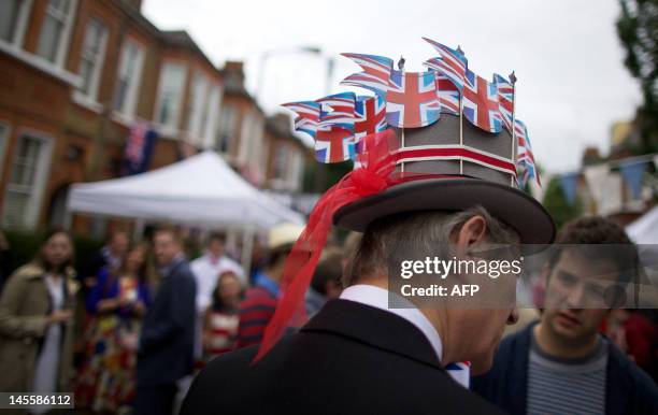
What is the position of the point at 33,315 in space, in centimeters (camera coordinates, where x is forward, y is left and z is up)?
(312, 218, -80)

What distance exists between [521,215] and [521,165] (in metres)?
0.23

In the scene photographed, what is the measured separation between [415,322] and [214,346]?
3.54 m

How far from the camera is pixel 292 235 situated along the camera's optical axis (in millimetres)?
3436

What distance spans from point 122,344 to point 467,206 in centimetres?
445

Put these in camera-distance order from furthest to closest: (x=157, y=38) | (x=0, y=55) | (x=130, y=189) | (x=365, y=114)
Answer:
(x=130, y=189)
(x=157, y=38)
(x=0, y=55)
(x=365, y=114)

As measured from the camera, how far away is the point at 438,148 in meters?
1.01

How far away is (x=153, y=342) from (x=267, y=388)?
264 centimetres

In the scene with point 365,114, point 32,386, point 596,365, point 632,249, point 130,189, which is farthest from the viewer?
point 130,189

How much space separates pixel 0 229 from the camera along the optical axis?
3.52 m

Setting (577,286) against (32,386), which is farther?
(32,386)

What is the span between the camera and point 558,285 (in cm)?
120

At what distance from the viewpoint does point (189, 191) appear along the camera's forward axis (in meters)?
6.45

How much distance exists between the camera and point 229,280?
4250 mm

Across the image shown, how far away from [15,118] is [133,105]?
2.79 m

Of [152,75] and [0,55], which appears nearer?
[0,55]

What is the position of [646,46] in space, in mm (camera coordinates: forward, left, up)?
(2236, -1683, 852)

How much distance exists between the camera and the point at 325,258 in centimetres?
313

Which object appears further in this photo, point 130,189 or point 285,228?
point 130,189

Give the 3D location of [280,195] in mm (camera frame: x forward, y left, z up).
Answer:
(19547, 2266, 573)

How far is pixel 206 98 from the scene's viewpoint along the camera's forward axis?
277 inches

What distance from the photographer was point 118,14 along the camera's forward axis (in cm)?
204

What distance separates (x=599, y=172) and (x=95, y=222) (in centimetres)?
889
